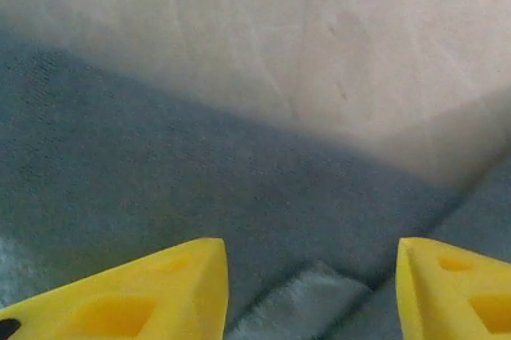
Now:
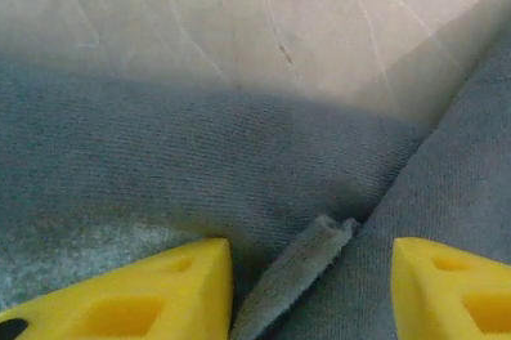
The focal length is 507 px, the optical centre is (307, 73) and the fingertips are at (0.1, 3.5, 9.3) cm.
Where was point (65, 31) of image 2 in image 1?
[160, 39]
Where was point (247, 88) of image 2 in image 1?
[302, 115]
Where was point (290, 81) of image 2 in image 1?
[341, 116]
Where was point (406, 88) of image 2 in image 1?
[444, 142]
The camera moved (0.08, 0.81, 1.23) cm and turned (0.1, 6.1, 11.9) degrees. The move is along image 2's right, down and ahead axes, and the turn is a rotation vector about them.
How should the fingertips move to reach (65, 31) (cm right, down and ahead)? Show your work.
In image 1: (160, 39)
Lens distortion: small
Without the rotation = (160, 39) rotated by (-0.1, -6.1, -11.9) degrees = (96, 77)
Shift in y = 77 − 31 = 46 px
Pixels from centre = 77 − 73 = 4 px
Depth = (focal length × move down − pixels from centre × move ahead) / shift = (507 × 0.81 − 4 × 1.23) / 46 = (410.67 − 4.92) / 46 = 405.75 / 46 = 8.8 cm
Right of the camera = (x − centre x) × depth / focal length = (65 − 307) × 8.8 / 507 = -4.2 cm
Down from the camera = (y − centre y) × depth / focal length = (31 − 73) × 8.8 / 507 = -0.7 cm
From the fingertips = (right, down, depth) − fingertips = (-4.2, -0.7, 8.8) − (0.1, 3.5, 9.3) = (-4.3, -4.2, -0.5) cm
Is that point where the fingertips would close? no
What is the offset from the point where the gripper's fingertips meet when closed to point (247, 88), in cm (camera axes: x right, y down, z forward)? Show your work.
In image 1: (302, 115)
Lens distortion: small
Without the rotation = (302, 115) rotated by (-0.1, -6.1, -11.9) degrees = (257, 122)
Shift in y = 122 − 88 = 34 px
Pixels from centre = 122 − 73 = 49 px
Depth = (focal length × move down − pixels from centre × move ahead) / shift = (507 × 0.81 − 49 × 1.23) / 34 = (410.67 − 60.27) / 34 = 350.4 / 34 = 10.3 cm
Right of the camera = (x − centre x) × depth / focal length = (247 − 307) × 10.3 / 507 = -1.2 cm
Down from the camera = (y − centre y) × depth / focal length = (88 − 73) × 10.3 / 507 = 0.3 cm
From the fingertips = (right, down, depth) − fingertips = (-1.2, 0.3, 10.3) − (0.1, 3.5, 9.3) = (-1.3, -3.2, 1.0) cm
Is that point where the fingertips would close? no
